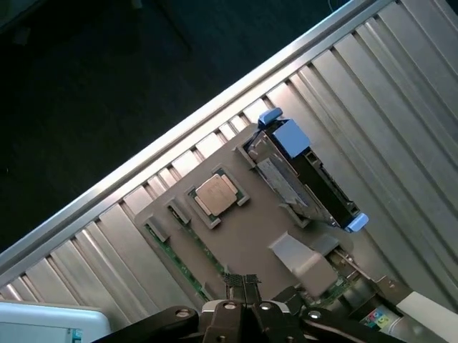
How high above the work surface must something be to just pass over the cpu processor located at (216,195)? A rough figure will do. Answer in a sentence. Measured up from the work surface, the highest point of the cpu processor located at (216,195) is at 23 mm.
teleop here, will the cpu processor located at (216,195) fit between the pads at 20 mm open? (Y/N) N.
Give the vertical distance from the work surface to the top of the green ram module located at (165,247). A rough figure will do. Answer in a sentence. The top of the green ram module located at (165,247) is 31 mm above the work surface.
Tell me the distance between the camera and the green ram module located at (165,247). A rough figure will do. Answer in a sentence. The estimated depth of the green ram module located at (165,247) from the camera is 348 mm.
